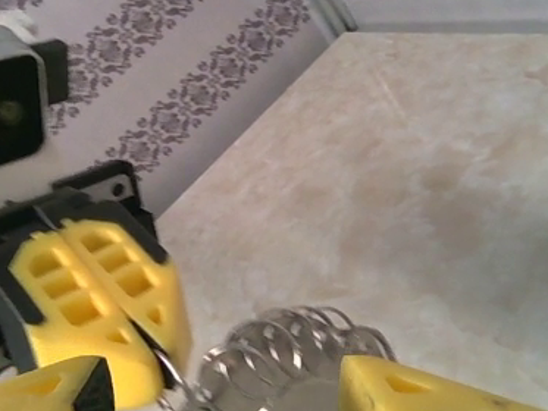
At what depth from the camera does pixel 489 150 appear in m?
0.527

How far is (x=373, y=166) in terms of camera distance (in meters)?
0.601

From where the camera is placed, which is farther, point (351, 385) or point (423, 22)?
point (423, 22)

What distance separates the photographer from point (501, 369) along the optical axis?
15.27 inches

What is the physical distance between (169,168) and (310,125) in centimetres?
22.6

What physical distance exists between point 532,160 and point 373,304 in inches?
6.96

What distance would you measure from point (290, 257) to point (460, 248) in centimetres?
16.9

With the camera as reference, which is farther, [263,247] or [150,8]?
[150,8]

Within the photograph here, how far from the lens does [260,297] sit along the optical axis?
0.559m

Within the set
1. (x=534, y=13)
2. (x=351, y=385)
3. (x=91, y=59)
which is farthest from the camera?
(x=91, y=59)

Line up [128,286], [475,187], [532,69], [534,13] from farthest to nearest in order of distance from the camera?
[534,13] → [532,69] → [475,187] → [128,286]

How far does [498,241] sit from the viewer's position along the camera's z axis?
0.456 m

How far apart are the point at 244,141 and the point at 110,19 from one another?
0.242 meters

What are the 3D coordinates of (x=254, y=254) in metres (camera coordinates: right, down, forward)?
(-0.021, 0.051, 0.609)

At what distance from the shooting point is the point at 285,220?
0.620 metres

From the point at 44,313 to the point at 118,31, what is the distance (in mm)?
649

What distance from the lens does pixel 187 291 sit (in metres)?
0.631

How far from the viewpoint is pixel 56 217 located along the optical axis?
7.69 inches

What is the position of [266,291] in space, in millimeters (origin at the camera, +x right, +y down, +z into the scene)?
(-8, 81, 561)

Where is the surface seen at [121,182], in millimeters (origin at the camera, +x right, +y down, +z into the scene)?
(-65, -10, 241)

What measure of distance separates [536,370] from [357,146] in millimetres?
322

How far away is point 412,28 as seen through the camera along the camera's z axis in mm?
787

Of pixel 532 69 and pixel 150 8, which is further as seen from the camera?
pixel 150 8
